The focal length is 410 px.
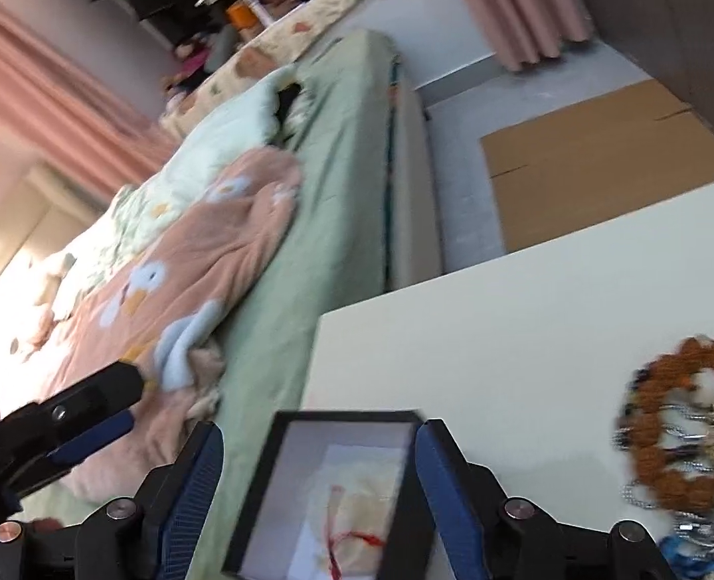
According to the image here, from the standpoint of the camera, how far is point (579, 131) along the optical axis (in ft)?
3.262

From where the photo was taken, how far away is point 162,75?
78.21 inches

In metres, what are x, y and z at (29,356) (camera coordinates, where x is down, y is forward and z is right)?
(0.232, 1.204, -1.267)

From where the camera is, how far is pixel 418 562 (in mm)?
180

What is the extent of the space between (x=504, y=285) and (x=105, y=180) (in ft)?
7.458

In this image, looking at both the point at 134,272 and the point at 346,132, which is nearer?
the point at 134,272

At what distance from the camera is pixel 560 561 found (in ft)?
0.185

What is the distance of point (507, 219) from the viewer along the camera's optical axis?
3.178 feet

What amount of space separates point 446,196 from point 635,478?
1.077 m

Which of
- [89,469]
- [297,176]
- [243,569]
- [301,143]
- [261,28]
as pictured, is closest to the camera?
[243,569]

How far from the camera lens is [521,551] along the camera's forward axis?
6.1cm

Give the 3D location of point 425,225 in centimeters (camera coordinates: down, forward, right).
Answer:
(-13.3, 83.7, 14.2)

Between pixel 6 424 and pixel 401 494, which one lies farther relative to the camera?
pixel 401 494

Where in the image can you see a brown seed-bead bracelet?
(699, 420)

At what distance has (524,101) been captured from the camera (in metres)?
1.244

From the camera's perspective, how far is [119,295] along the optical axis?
1.879 feet

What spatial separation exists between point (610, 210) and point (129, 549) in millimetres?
986

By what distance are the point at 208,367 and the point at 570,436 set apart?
36.2 cm
